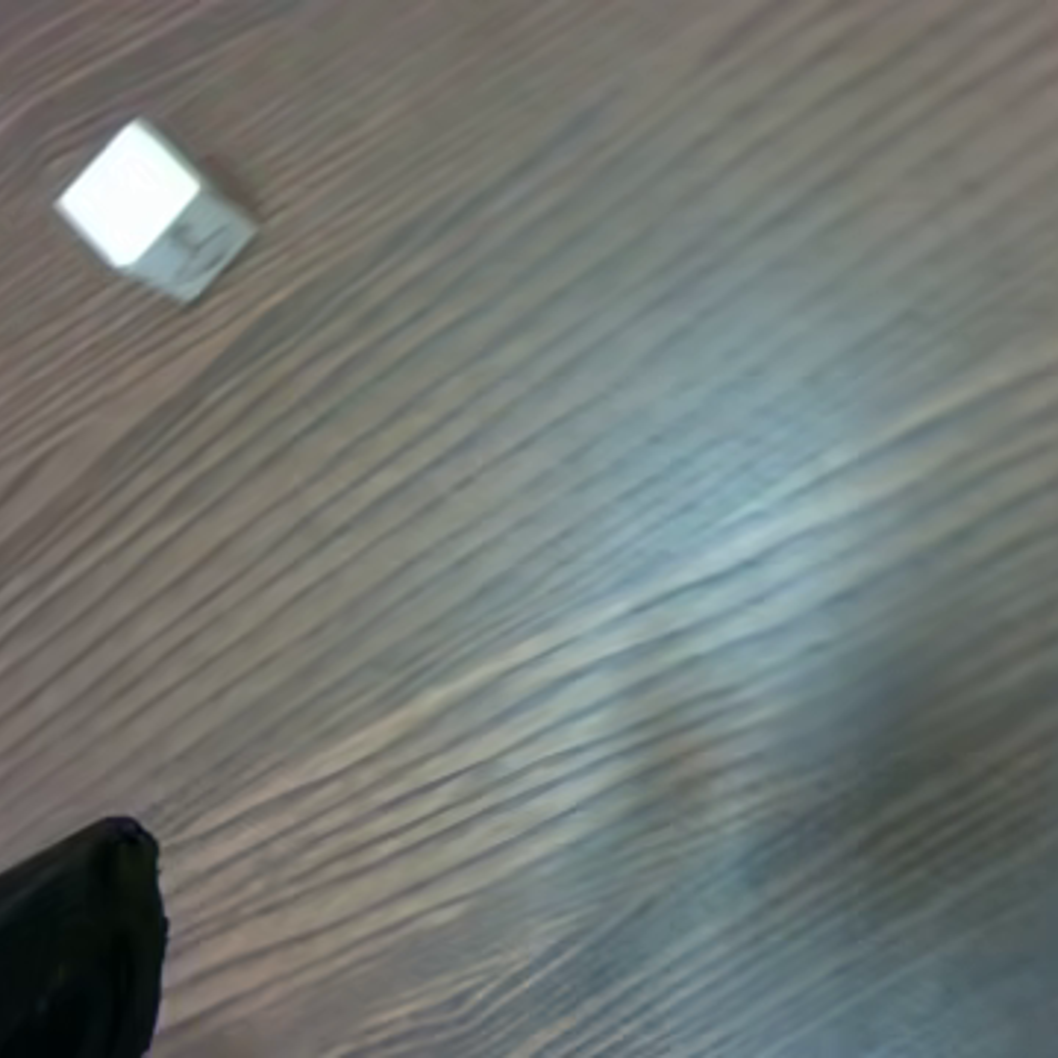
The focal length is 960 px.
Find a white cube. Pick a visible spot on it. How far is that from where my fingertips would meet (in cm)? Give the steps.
Where the fingertips would meet: at (659, 875), depth ≈ 9.5 cm
White cube: at (145, 207), depth ≈ 25.2 cm
Ahead = object depth − fingertip depth = 25.2 − 9.5 = 15.7 cm
Right of the fingertips ≈ -13.7 cm
Down from the fingertips ≈ -11.9 cm
Straight-line distance = √(ahead² + right² + down²) = √(15.7² + (-13.7)² + (-11.9)²) = 24.0 cm
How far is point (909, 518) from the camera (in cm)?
24.0
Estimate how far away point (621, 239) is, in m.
0.260
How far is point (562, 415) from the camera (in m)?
0.258
